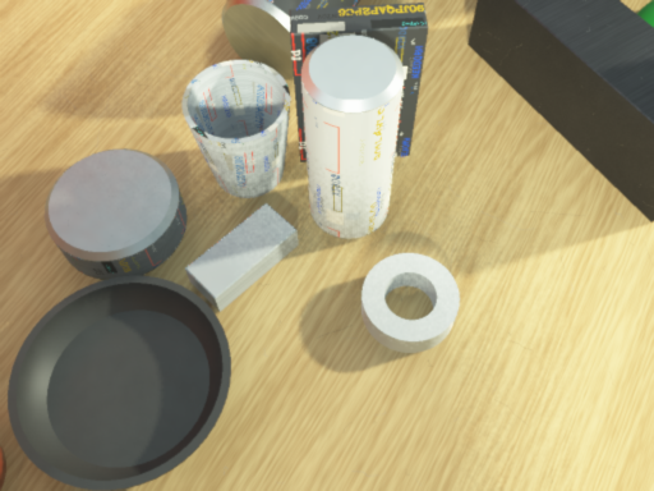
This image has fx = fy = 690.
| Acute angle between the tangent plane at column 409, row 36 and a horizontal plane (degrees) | 90° |
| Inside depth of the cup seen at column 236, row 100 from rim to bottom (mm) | 63 millimeters |
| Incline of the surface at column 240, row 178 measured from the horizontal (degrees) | 82° |
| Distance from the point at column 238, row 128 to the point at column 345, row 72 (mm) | 150 millimeters |
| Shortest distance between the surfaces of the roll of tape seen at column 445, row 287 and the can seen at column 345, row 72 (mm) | 27 millimeters |
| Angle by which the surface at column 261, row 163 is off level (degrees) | 83° |
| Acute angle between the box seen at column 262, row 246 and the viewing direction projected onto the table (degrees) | 47° |
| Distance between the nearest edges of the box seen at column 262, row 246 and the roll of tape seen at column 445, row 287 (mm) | 54 millimeters |
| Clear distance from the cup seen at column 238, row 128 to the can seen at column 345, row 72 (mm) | 17 millimeters |
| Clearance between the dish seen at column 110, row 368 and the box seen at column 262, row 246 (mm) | 6 millimeters |
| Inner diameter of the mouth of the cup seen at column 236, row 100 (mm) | 60 millimeters |
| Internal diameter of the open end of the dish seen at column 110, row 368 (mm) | 117 millimeters |
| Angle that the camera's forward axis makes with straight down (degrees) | 30° |
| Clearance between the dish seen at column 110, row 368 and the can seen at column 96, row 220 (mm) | 6 millimeters |
